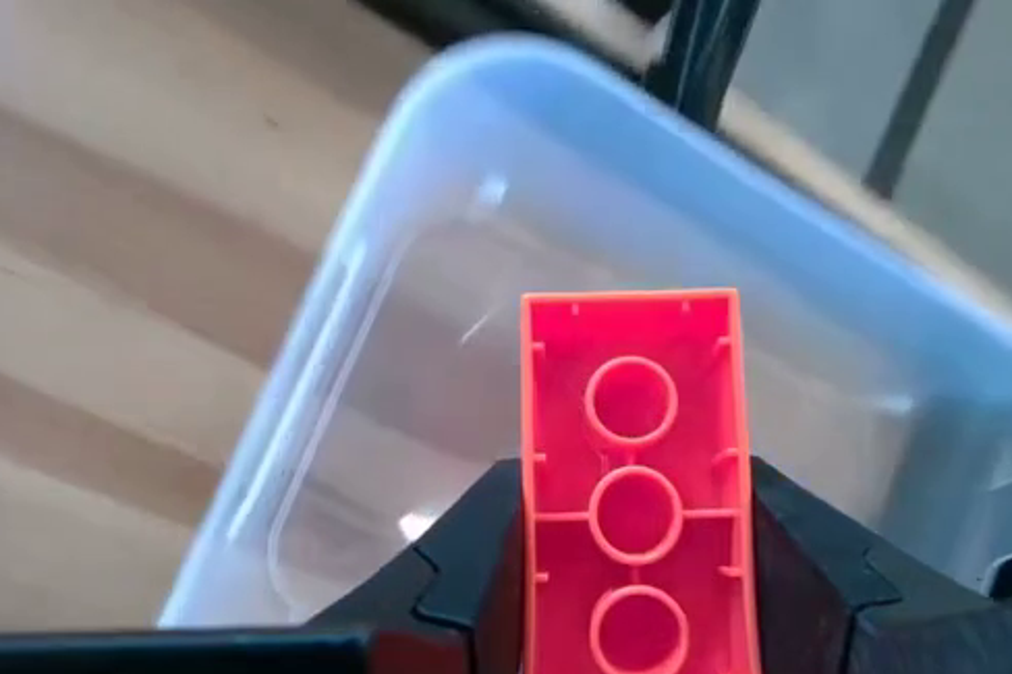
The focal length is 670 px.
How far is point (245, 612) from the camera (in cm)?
17.3
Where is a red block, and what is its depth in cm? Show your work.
Location: (643, 672)
Edge pixels: (528, 519), (750, 518)
Apparent size = √((750 − 528)² + (519 − 518)²) = 222 px
Physical size ≈ 2.9 cm
Depth = focal length × physical size ÷ apparent size = 670 × 2.9 ÷ 222 = 8.8 cm
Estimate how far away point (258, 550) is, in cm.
17.4
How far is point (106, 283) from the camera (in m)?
0.161
